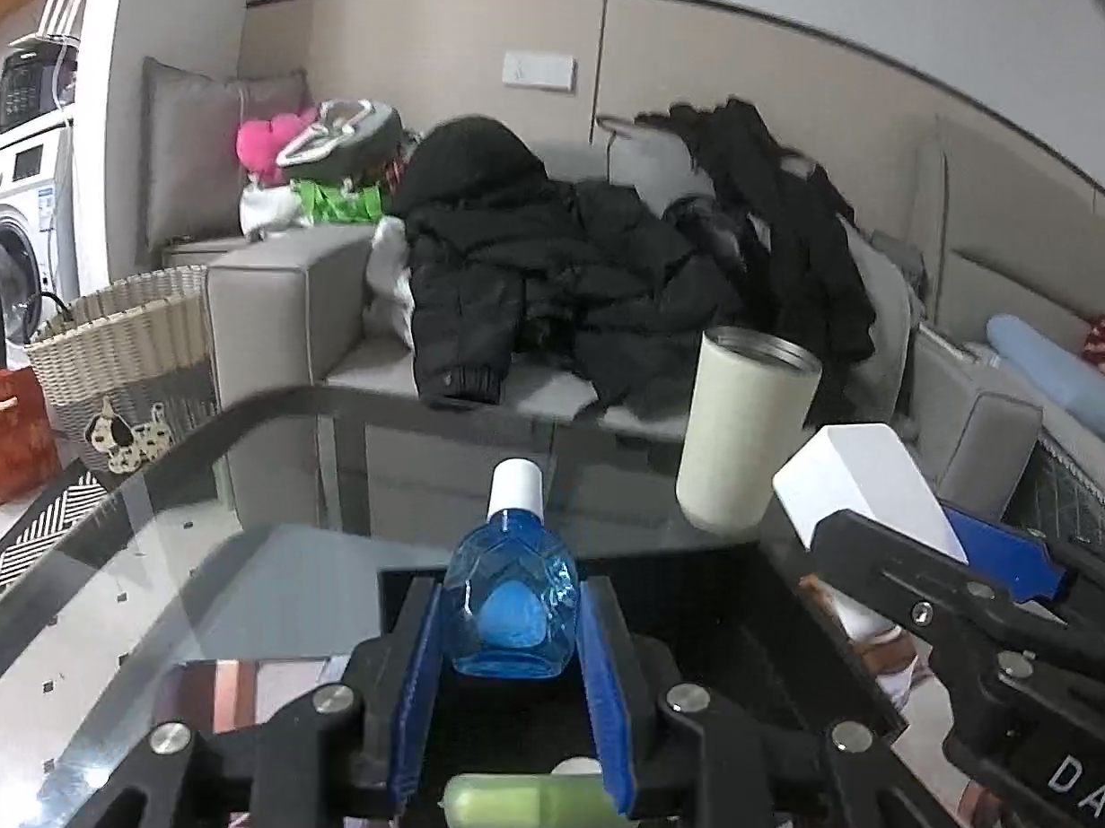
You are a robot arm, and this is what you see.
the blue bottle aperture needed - 29 mm
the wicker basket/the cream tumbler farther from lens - The wicker basket
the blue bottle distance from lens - 115 mm
